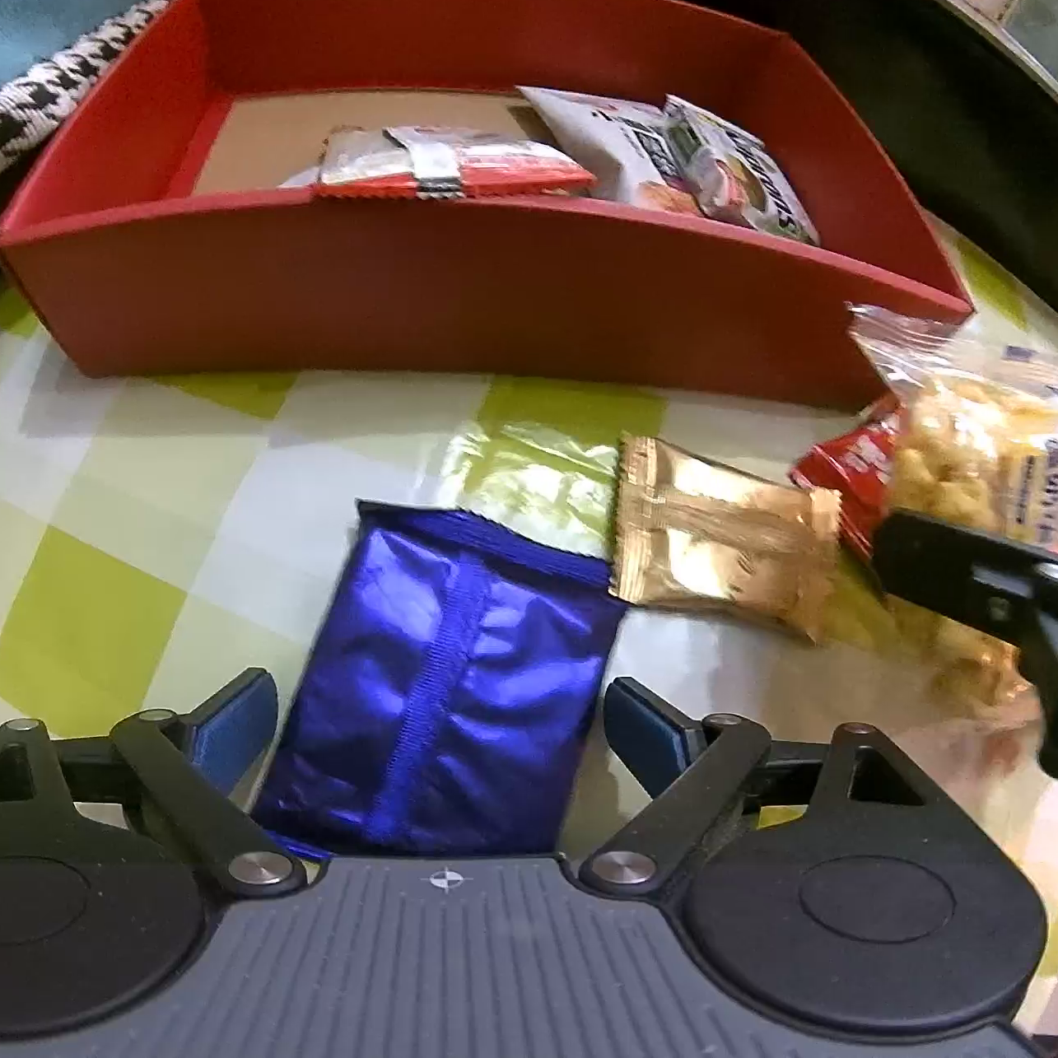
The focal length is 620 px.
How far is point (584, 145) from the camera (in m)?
0.195
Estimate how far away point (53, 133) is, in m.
0.139
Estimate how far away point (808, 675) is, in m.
0.160
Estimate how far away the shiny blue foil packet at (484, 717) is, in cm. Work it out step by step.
Actual size ≈ 6.9 cm
Opposite edges: (310, 656), (581, 751)
Size in pixels = √((581 - 310)² + (751 - 656)²) = 287 px
Distance from the camera = focal length × actual size / size in pixels = 620 × 6.9 / 287 = 14.9 cm
